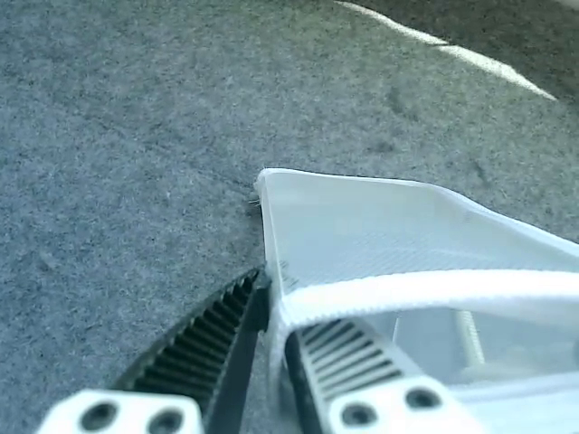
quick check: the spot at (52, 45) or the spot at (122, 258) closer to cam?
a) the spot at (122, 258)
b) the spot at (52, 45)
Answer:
a
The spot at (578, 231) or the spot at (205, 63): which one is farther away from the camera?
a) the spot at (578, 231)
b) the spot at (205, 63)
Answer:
b
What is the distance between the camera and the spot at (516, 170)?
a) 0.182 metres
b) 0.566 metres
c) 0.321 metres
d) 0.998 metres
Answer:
c
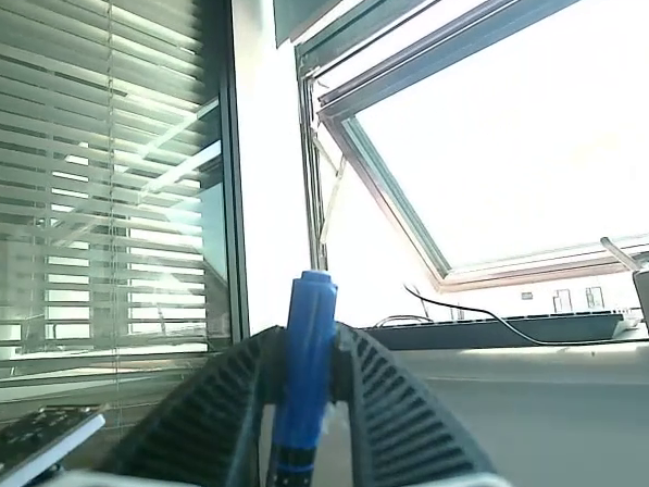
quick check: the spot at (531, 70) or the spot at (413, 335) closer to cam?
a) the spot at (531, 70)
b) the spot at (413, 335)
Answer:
b
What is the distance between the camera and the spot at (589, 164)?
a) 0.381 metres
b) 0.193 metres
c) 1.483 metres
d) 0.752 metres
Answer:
d
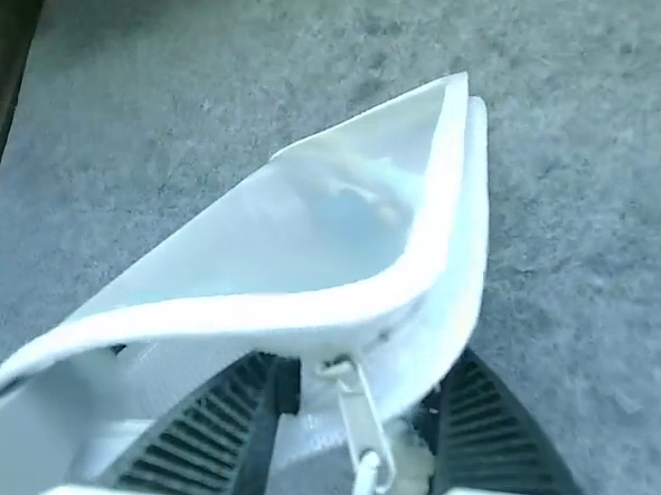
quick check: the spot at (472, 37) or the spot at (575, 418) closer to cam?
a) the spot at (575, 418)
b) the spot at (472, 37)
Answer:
a
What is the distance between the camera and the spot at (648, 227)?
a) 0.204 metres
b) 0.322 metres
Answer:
a
